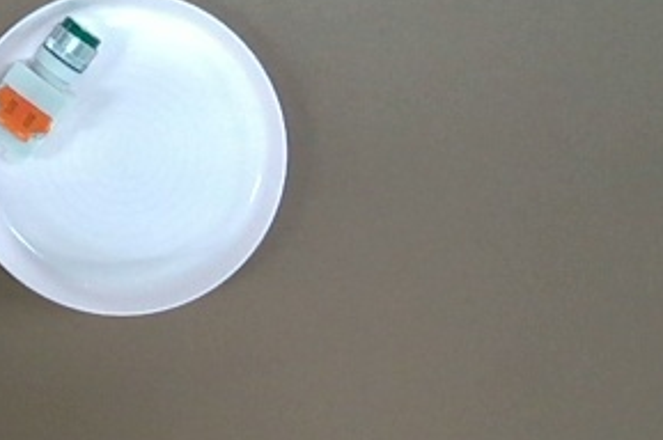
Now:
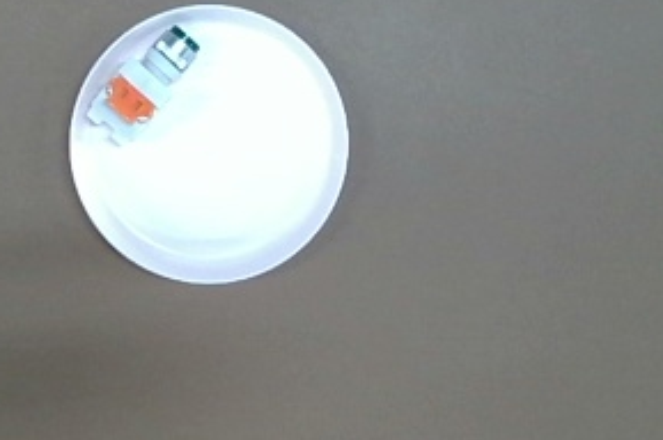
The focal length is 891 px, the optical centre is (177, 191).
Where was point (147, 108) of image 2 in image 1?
[42, 122]
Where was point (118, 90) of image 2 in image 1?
[5, 103]
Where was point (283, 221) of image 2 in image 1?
[217, 234]
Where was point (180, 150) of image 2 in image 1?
[89, 161]
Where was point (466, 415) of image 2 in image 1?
[440, 430]
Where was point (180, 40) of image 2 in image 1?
[73, 35]
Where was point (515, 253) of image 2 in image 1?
[488, 248]
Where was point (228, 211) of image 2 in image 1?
[152, 228]
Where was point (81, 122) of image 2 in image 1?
out of view
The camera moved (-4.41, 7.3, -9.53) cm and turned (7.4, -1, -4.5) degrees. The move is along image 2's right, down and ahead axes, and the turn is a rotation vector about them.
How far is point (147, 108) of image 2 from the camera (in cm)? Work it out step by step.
Match in image 1: (42, 122)
Lens distortion: small
Without the rotation = (42, 122) rotated by (-7.4, 1, 4.5) degrees = (59, 227)
Disparity in y = 227 - 108 = 119 px
Pixels from centre = 227 - 191 = 36 px
Depth = (focal length * move down - pixels from centre * move ahead) / disparity = (891 * 7.3 - 36 * (-9.53)) / 119 = (6504.3 - (-343.08)) / 119 = 6847.38 / 119 = 57.5 cm
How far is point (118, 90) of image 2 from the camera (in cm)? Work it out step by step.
Match in image 1: (5, 103)
Lens distortion: small
Without the rotation = (5, 103) rotated by (-7.4, 1, 4.5) degrees = (25, 206)
Disparity in y = 206 - 90 = 116 px
Pixels from centre = 206 - 191 = 15 px
Depth = (focal length * move down - pixels from centre * move ahead) / disparity = (891 * 7.3 - 15 * (-9.53)) / 116 = (6504.3 - (-142.95)) / 116 = 6647.25 / 116 = 57.3 cm
